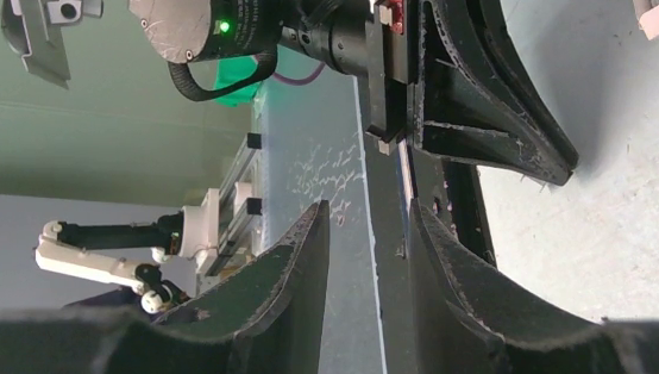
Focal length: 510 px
Looking through the camera, the point at (534, 142) is about 25.3 cm away.
The camera sees the point at (641, 6) at a depth of 22.2 cm.
The camera sees the point at (312, 148) at a depth of 66.1 cm.
Comparing how far the point at (58, 56) and the point at (16, 242) are from the camera, the farther is the point at (16, 242).
